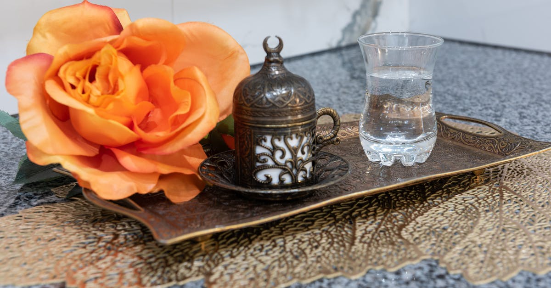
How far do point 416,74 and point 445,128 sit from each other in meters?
0.16

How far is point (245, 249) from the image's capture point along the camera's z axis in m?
0.44

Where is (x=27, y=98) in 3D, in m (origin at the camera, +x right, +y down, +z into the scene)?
(-0.20, -0.04, 0.44)

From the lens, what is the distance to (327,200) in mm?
454

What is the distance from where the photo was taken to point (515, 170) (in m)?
0.62

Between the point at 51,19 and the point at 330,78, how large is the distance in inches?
30.4

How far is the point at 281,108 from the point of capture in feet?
1.51

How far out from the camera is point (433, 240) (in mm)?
464

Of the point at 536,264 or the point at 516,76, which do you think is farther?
the point at 516,76

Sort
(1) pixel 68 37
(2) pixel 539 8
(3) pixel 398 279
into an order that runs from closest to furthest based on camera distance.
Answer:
1. (3) pixel 398 279
2. (1) pixel 68 37
3. (2) pixel 539 8

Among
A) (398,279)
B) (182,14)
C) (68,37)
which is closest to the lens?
(398,279)

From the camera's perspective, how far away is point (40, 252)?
44 cm

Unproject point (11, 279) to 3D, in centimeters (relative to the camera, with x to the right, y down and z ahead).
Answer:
(-20, 10, 41)

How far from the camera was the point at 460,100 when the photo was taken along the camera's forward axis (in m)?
1.03

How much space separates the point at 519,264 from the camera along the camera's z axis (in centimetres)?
43

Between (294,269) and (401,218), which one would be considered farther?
(401,218)

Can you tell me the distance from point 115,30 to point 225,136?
0.15 meters

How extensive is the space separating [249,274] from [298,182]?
0.36 ft

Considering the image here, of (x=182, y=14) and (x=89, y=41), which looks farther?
(x=182, y=14)

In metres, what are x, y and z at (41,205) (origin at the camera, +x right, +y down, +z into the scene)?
(-0.23, 0.06, 0.54)

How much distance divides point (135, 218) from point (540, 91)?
3.02 ft

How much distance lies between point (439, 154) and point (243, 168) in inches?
10.1

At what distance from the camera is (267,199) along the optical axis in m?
0.47
